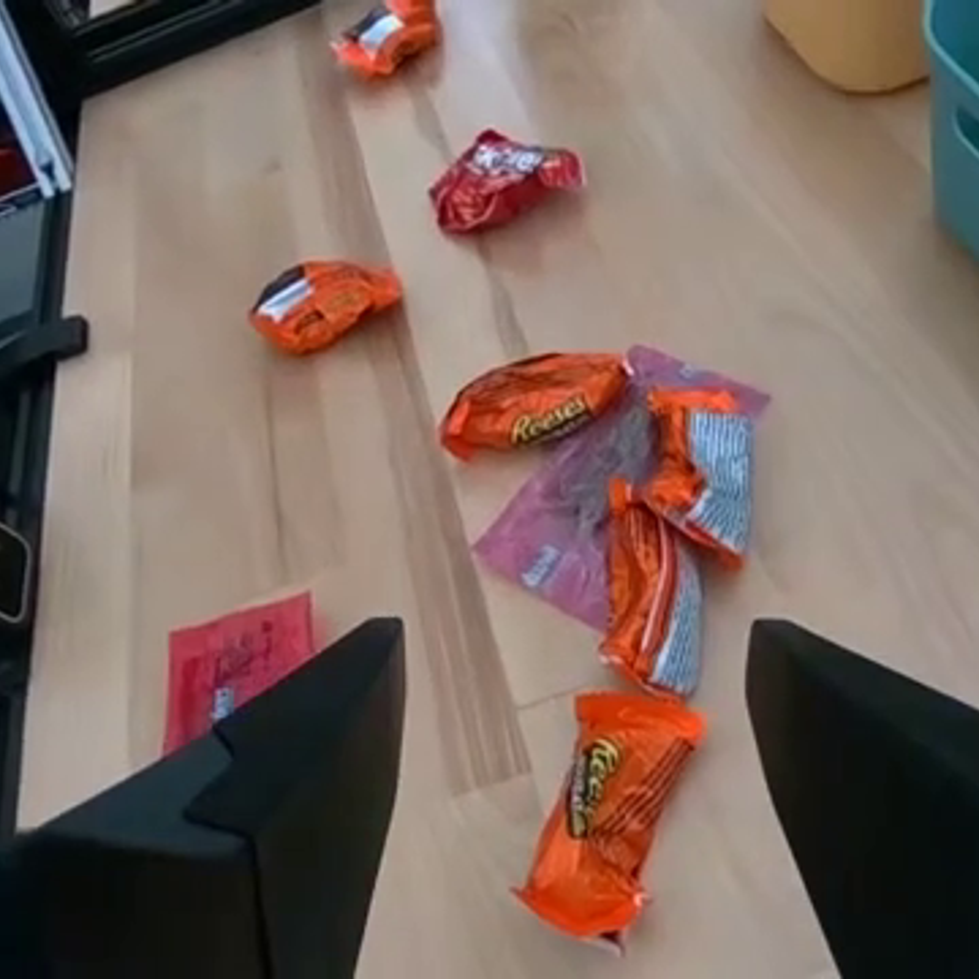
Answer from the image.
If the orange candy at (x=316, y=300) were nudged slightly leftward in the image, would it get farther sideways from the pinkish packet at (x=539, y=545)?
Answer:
yes
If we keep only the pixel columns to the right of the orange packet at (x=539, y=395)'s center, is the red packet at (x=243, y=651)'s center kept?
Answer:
no
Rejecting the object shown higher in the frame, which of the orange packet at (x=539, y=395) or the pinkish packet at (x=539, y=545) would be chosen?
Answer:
the pinkish packet
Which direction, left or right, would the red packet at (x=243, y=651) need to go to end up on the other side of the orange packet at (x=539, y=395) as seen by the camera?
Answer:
right
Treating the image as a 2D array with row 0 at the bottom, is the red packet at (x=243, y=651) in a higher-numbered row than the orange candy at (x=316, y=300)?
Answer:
no
